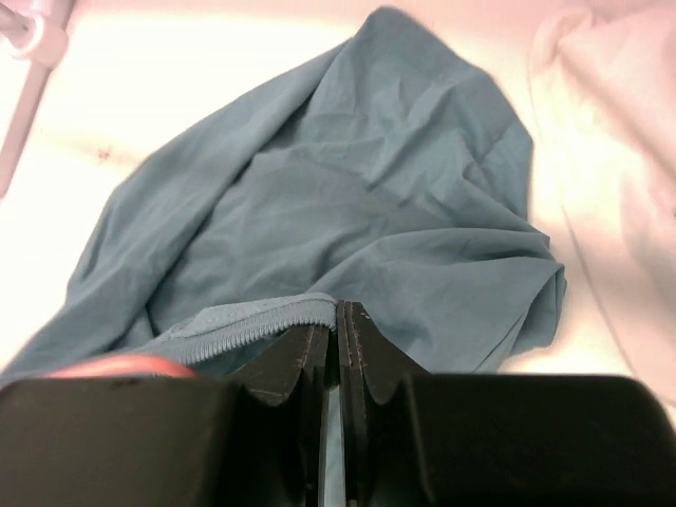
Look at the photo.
Which is further off, pixel (584, 136) or pixel (129, 209)? Answer in a sentence. Seen from the camera, of pixel (584, 136) and pixel (129, 209) the further one is pixel (129, 209).
How far away from the viewer does pixel (603, 481) sit (millimeters)? Answer in a sentence. Measured from the camera, pixel (603, 481) is 28 mm away.
What depth does the camera see pixel (437, 175) at (millimeters)? Answer in a sentence. The depth of pixel (437, 175) is 282 mm.
Which is farther out, pixel (528, 51) or pixel (36, 181)? Answer in a sentence. Between pixel (528, 51) and pixel (36, 181), the more distant from the lens is pixel (36, 181).
Estimate the camera's range to pixel (448, 106). Answer in millimeters. Answer in a sentence. The z-distance from the camera to pixel (448, 106) is 294 mm.
